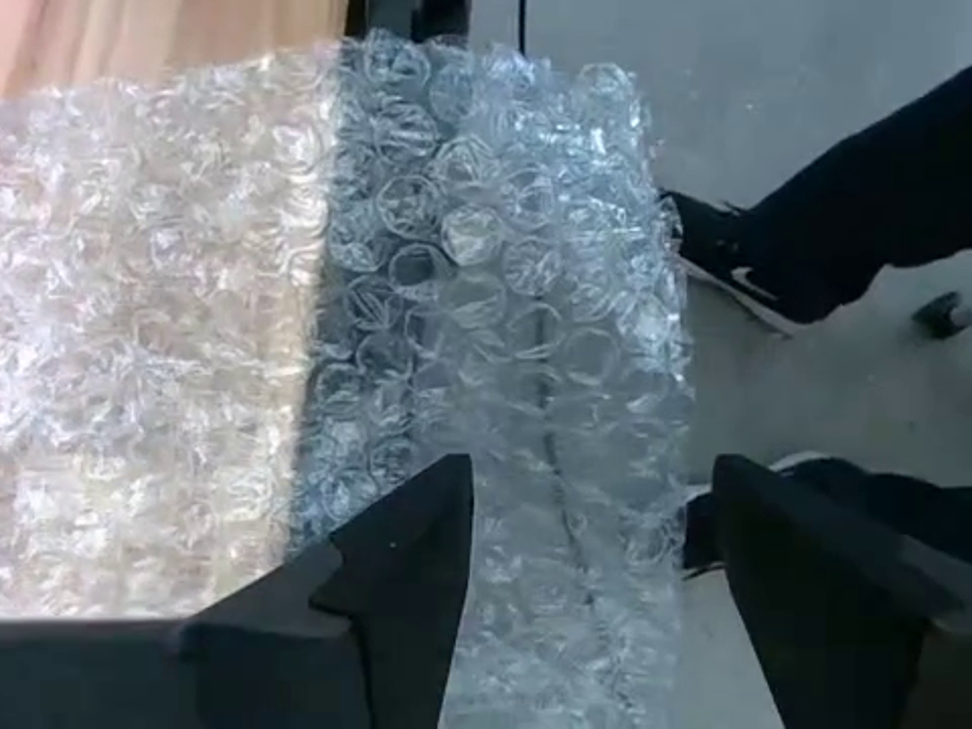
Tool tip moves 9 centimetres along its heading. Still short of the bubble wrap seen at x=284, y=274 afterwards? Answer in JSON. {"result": false}
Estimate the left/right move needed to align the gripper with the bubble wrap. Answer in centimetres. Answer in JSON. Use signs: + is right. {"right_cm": -6.4}
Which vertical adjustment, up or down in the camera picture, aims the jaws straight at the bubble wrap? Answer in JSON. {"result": "up"}
